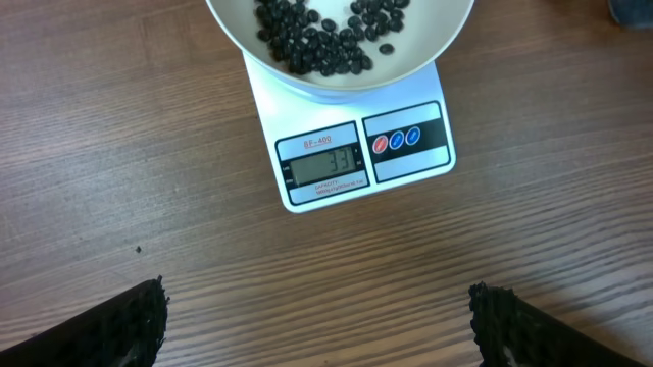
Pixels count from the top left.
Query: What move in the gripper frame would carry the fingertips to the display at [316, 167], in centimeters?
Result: It's 0.8 cm to the left, 3.5 cm down and 17.7 cm forward.
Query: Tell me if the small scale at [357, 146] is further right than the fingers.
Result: yes
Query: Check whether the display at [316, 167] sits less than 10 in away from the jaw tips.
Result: yes
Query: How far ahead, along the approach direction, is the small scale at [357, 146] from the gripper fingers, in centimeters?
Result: About 18.7 cm along the axis.
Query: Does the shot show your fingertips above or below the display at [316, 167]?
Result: The fingertips appear below the display at [316, 167] in the shot.
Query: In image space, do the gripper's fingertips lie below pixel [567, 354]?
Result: No.
